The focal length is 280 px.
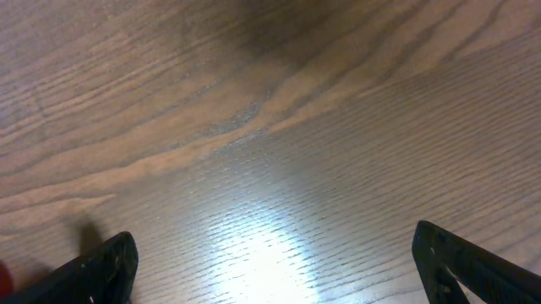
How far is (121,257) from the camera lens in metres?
0.086

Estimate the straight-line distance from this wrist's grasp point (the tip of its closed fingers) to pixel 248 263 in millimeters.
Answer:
149

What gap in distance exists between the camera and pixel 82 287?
0.226ft

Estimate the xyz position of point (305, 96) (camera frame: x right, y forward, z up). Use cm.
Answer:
(2.9, 21.2, 4.2)

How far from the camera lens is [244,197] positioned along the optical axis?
224 mm

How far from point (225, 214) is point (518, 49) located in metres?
0.255

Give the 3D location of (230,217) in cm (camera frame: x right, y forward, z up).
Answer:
(-3.1, 22.7, -5.5)

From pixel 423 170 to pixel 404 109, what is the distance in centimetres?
5.0

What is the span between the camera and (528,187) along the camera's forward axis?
0.685ft

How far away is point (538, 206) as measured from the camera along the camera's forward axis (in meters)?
0.210

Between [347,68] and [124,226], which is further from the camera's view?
[124,226]

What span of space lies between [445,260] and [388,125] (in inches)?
5.85

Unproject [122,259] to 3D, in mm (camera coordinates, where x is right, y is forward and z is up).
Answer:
(-46, 87, -35)

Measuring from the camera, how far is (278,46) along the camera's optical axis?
20.9 cm

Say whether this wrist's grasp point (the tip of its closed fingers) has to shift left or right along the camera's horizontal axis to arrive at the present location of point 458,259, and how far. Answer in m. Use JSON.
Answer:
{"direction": "right", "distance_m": 0.051}

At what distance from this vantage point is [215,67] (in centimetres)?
21.4

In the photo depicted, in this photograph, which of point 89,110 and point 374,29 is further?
point 89,110

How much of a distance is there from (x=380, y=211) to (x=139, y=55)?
229 millimetres

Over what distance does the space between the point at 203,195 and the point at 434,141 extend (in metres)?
0.188

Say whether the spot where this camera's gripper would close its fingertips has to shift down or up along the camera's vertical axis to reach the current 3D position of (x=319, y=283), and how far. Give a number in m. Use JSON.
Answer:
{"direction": "down", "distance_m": 0.076}

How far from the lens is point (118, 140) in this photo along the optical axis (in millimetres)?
226

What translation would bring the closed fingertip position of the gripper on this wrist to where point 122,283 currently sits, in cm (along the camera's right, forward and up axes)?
(-4.6, -0.8, -0.7)

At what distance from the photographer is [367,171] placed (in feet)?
0.708

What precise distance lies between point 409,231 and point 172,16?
0.254 metres
